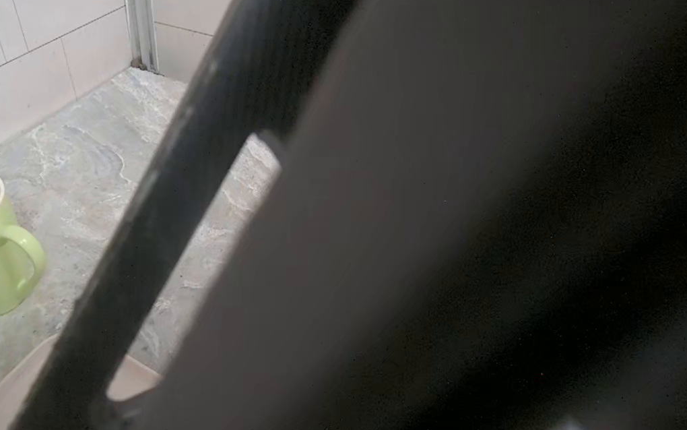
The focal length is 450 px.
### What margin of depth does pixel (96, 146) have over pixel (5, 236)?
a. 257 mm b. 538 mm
a

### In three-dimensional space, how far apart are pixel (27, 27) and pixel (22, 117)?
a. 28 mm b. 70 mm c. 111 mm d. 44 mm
c

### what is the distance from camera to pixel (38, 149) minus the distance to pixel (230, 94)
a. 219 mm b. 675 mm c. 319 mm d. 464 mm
d

